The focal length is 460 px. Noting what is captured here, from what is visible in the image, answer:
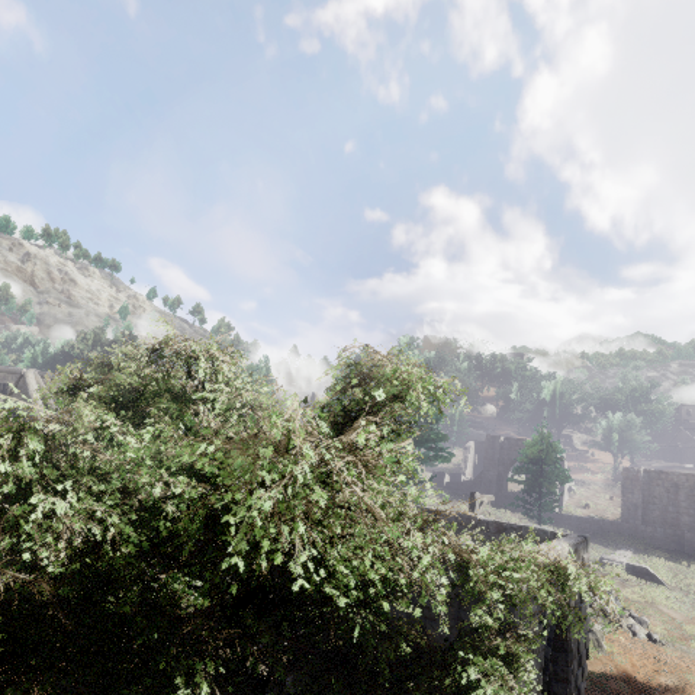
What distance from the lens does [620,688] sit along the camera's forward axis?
1462cm

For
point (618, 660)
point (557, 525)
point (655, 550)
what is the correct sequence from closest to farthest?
point (618, 660) → point (655, 550) → point (557, 525)

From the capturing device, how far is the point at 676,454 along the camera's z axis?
8158 centimetres

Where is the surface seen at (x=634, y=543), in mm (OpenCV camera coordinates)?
(21434, 14941, 35394)

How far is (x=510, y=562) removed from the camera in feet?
17.9

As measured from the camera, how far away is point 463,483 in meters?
43.7

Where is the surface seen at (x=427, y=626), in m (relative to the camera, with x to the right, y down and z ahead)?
(1.71, 6.11, 9.80)

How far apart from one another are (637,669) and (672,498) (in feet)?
80.9

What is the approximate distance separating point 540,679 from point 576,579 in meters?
7.23

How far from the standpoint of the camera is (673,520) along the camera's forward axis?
3573 cm

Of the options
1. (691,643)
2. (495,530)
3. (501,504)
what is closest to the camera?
(495,530)

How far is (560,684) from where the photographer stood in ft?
37.0

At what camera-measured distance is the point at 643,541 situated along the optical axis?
3507cm

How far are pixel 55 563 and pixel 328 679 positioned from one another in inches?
138

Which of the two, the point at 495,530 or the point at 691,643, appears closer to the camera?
the point at 495,530

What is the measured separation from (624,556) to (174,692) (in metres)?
34.6

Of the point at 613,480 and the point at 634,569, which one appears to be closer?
the point at 634,569

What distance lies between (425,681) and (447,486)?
41.5 metres

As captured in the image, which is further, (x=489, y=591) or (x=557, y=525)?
(x=557, y=525)

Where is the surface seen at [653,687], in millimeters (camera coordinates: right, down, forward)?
(10022, 11256, 15189)

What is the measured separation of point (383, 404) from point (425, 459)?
73.9 ft

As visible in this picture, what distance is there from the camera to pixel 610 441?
63367 millimetres

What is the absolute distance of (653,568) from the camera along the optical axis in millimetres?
30564
